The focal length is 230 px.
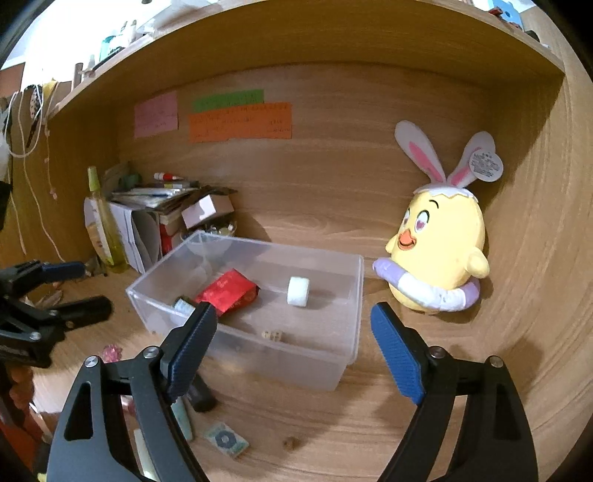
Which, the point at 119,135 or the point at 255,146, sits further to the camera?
the point at 119,135

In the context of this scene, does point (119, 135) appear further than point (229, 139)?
Yes

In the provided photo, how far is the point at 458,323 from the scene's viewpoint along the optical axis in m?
0.264

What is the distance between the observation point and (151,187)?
1.278 ft

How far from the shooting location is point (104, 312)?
11.6cm

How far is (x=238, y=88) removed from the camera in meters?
0.324

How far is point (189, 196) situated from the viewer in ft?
1.195

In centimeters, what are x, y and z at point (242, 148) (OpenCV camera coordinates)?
(-9.0, -17.7, 38.2)

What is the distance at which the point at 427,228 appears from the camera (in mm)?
243

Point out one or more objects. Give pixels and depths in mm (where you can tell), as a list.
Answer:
- red packet (228, 293): 302 mm
- small green packet (226, 441)
- clear plastic bin (345, 352)
- white roll (298, 291): 295 mm

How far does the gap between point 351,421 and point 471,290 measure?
0.668 ft

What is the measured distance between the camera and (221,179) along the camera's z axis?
420mm

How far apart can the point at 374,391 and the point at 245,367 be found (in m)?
0.144

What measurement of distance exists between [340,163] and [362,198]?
0.070 metres

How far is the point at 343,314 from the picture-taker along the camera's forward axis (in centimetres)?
30.3

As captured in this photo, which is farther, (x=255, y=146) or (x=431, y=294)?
(x=255, y=146)

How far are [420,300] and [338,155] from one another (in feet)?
0.830

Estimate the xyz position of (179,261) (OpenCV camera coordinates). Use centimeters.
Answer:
(-16.5, 2.2, 30.8)
